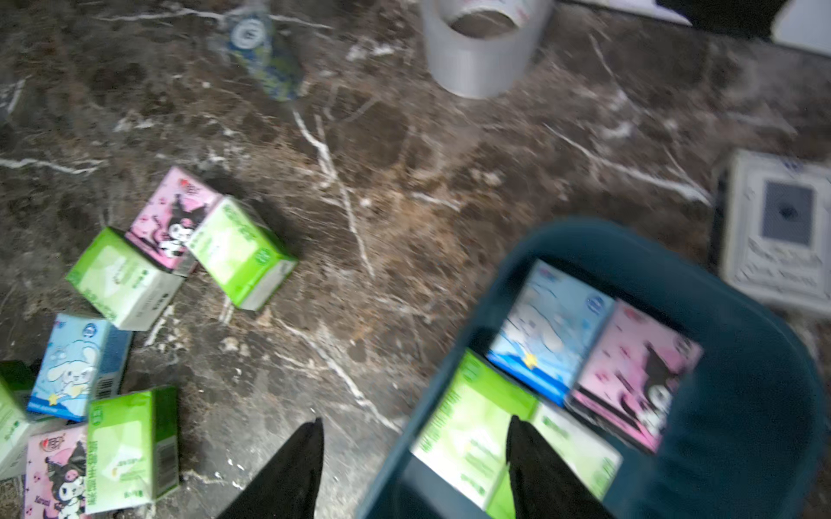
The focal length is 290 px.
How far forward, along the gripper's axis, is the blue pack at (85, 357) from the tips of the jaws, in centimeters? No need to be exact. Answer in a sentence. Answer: Along the gripper's pointing direction, the blue pack at (85, 357) lies ahead of the fingertips by 11 cm.
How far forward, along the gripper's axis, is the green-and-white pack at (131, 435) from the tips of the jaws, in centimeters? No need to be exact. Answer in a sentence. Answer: Along the gripper's pointing direction, the green-and-white pack at (131, 435) lies ahead of the fingertips by 8 cm.
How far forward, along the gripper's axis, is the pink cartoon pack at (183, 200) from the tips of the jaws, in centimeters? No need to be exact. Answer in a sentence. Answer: Along the gripper's pointing direction, the pink cartoon pack at (183, 200) lies ahead of the fingertips by 17 cm.
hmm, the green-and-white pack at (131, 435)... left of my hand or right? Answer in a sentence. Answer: Measured against the claw, the green-and-white pack at (131, 435) lies left.
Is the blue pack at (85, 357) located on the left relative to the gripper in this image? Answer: Yes.
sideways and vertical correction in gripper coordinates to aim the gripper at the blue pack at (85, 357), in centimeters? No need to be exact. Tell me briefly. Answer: Move the gripper 26 cm left and 7 cm down.
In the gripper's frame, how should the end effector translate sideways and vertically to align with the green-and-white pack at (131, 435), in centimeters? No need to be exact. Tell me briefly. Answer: It's 21 cm left and 11 cm down.
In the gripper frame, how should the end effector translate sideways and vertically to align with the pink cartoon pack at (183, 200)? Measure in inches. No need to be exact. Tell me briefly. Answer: Move 8 in left and 1 in up.
